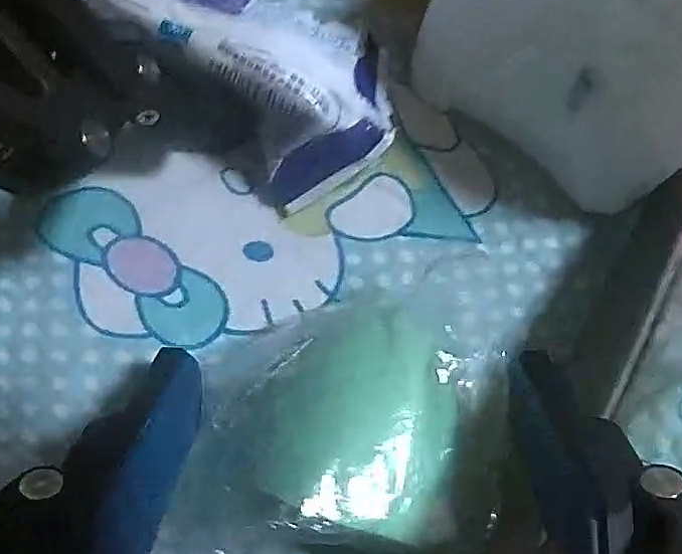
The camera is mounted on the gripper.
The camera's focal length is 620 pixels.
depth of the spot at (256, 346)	13.8 centimetres
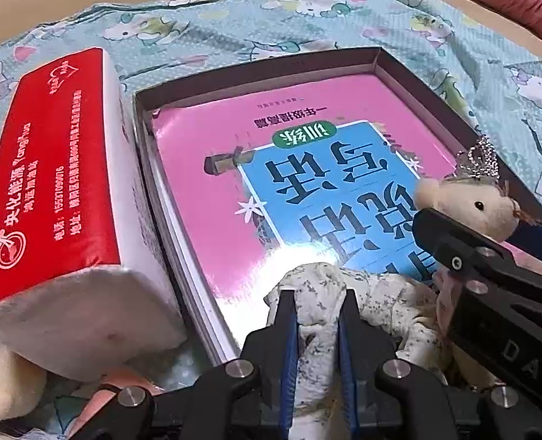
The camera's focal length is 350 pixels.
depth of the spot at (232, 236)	20.4 centimetres
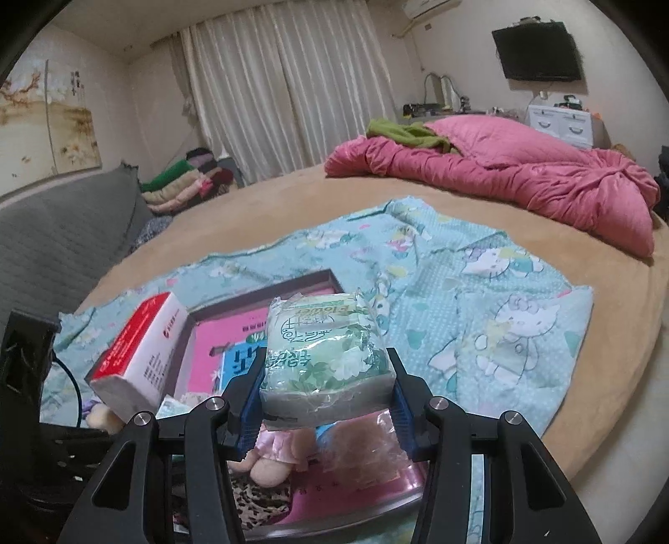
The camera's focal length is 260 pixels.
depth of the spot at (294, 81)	213.2 centimetres
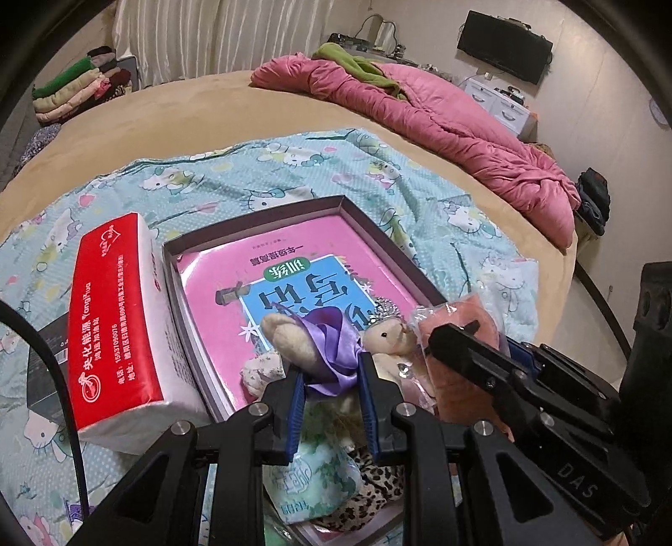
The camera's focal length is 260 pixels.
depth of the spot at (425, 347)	12.3 centimetres
